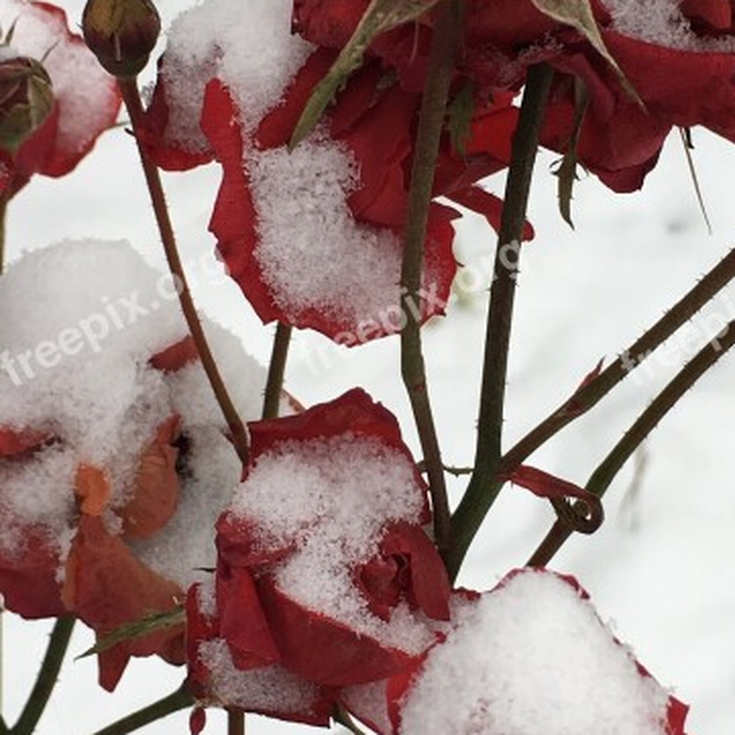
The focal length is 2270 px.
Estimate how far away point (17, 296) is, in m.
0.472
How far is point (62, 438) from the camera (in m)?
0.456
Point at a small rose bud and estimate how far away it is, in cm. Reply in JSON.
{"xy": [121, 19], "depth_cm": 39.7}
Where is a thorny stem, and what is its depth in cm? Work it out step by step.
Location: (418, 249)
Opposite edges: (438, 542), (446, 1)
Apparent span = sqrt((446 - 438)^2 + (542 - 1)^2) = 541 px
Real span: about 8.1 cm
Depth = focal length * real span / apparent span = 2270 * 8.1 / 541 = 34.0 cm
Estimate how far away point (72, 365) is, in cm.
46.3
